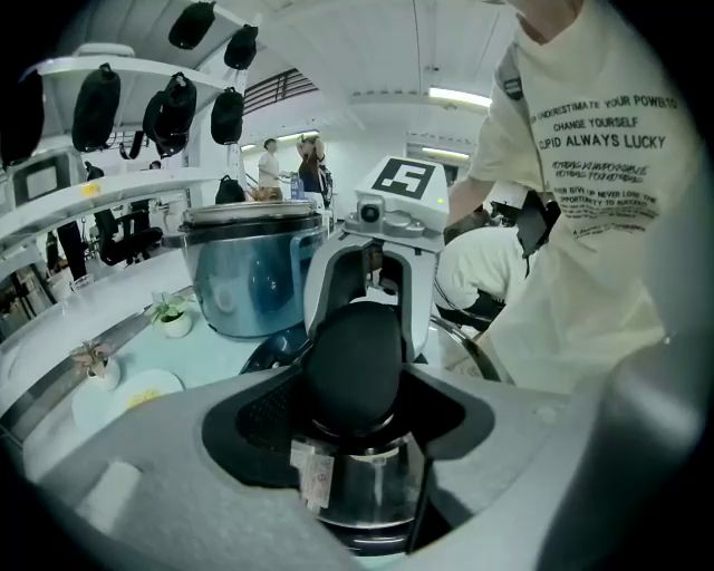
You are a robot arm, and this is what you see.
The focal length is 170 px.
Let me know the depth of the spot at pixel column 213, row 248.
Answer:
Roughly 0.172 metres from the viewpoint.
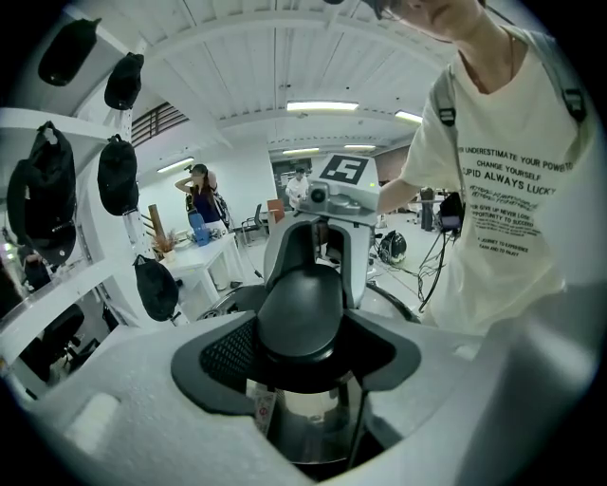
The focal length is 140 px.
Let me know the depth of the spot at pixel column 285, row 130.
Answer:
Roughly 3.363 metres from the viewpoint.
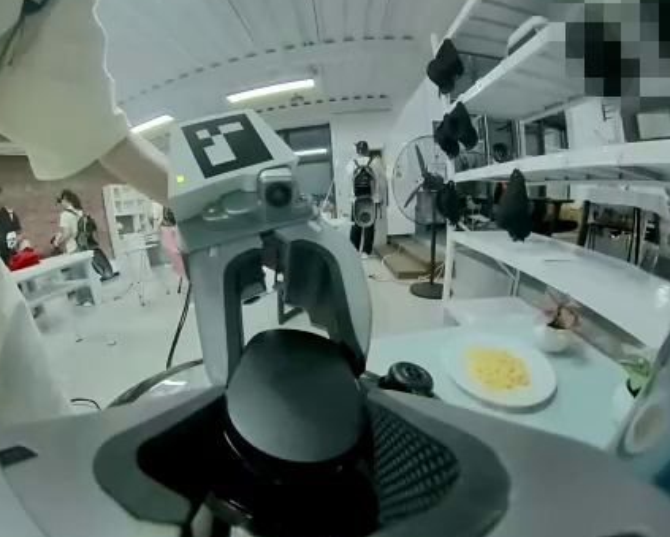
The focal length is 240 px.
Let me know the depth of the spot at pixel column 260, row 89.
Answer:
Roughly 2.703 metres from the viewpoint.
